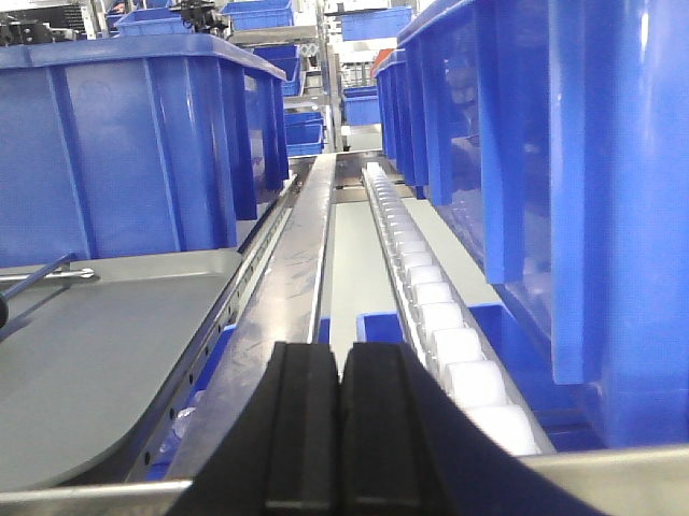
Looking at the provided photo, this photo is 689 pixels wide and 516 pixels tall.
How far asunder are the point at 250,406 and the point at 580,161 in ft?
0.48

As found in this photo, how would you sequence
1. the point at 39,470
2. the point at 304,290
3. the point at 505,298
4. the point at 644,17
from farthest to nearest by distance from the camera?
the point at 304,290
the point at 505,298
the point at 39,470
the point at 644,17

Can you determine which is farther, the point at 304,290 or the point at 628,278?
the point at 304,290

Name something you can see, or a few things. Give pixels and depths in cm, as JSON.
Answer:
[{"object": "steel shaft", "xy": [67, 274], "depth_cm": 37.3}, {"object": "tray", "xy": [97, 321], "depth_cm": 30.9}]

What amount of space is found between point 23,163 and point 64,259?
0.07 metres

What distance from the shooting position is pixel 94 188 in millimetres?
383

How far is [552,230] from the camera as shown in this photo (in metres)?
0.20

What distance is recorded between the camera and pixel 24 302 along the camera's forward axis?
1.111ft

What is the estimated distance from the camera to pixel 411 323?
0.32 meters

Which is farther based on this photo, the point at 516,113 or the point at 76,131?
the point at 76,131

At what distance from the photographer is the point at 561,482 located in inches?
6.24

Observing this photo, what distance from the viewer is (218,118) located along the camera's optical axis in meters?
0.39

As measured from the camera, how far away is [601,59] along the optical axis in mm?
160

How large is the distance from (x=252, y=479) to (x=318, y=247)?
1.261 ft

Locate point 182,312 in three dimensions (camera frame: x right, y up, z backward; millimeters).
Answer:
(-94, -42, -312)

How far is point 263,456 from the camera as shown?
0.07 m

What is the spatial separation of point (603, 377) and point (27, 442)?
227mm

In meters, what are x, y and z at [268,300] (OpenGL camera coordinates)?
(-0.050, -0.040, -0.351)
